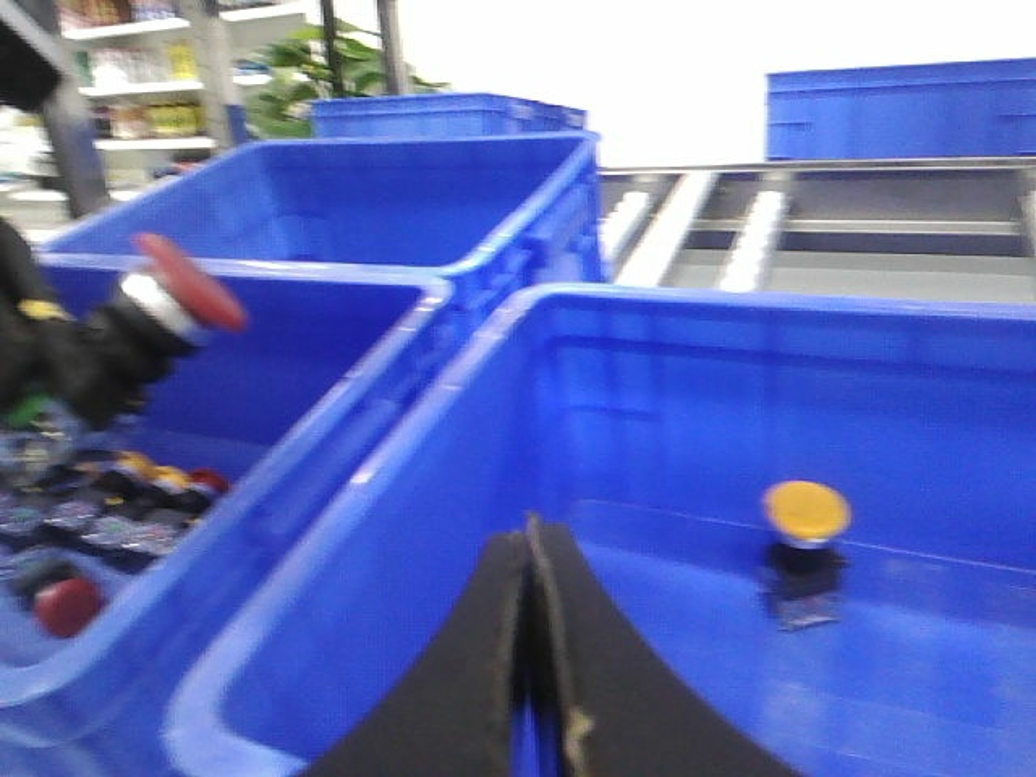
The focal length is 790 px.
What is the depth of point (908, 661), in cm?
39.4
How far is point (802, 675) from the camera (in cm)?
39.8
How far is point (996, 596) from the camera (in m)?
0.416
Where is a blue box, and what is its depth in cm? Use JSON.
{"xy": [638, 416], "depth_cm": 47.4}
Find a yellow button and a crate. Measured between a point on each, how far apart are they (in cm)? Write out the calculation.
Yellow button: pixel (806, 510), depth ≈ 39.0 cm
Crate: pixel (526, 222), depth ≈ 55.9 cm
Gap across the image ≈ 22.1 cm
Depth gap = 55.9 − 39.0 = 16.9 cm
Distance = √(gap across the image² + depth gap²) = √(22.1² + 16.9²) = 27.8 cm
